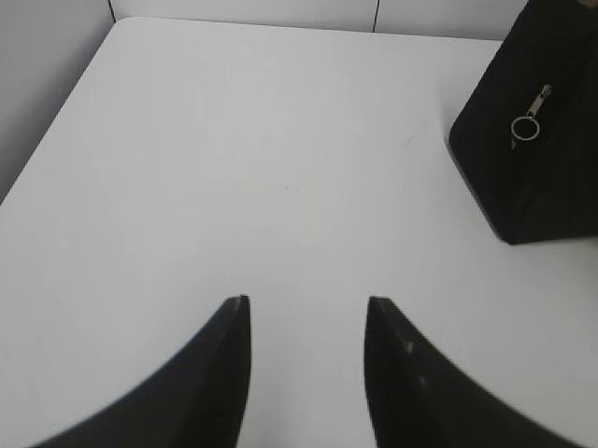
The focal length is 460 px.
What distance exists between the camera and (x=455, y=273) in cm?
42.3

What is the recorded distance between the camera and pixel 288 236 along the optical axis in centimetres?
44.3

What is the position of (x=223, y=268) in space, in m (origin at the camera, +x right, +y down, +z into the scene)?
(-0.068, 0.054, 0.417)

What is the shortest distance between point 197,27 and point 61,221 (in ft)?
1.25

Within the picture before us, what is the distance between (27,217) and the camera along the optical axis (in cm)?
44.5

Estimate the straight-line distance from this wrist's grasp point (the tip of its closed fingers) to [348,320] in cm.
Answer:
27.8

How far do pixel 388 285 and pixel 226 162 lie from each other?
219 millimetres

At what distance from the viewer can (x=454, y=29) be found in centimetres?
69.0

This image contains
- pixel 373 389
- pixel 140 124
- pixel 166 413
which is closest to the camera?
pixel 166 413

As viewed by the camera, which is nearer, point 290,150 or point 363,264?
point 363,264

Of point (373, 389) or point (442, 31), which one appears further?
point (442, 31)

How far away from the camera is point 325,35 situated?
2.250ft

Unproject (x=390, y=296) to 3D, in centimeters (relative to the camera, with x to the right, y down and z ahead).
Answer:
(8.0, 7.7, 40.5)

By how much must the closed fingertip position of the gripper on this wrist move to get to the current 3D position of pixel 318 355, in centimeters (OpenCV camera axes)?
(1.3, 8.5, 24.7)

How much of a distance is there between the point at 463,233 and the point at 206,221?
254 mm

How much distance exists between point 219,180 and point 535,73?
1.028 ft

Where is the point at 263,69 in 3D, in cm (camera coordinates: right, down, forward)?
(-4.9, -18.8, 62.2)

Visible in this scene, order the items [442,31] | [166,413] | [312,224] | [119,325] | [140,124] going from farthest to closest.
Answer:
[442,31] > [140,124] > [312,224] > [119,325] > [166,413]

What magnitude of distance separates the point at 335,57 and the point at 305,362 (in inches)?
17.44

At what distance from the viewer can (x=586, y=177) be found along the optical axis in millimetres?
399

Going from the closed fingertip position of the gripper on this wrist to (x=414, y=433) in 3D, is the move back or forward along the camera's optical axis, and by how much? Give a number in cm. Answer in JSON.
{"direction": "back", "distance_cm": 4.7}

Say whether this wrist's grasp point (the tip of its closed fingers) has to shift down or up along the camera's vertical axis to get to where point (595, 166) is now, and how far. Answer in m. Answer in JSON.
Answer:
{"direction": "up", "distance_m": 0.067}

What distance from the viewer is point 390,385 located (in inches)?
3.62

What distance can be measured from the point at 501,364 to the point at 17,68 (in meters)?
0.56

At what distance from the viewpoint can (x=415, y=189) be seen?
19.30 inches

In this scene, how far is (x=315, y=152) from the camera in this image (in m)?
0.52

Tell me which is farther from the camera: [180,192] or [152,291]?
[180,192]
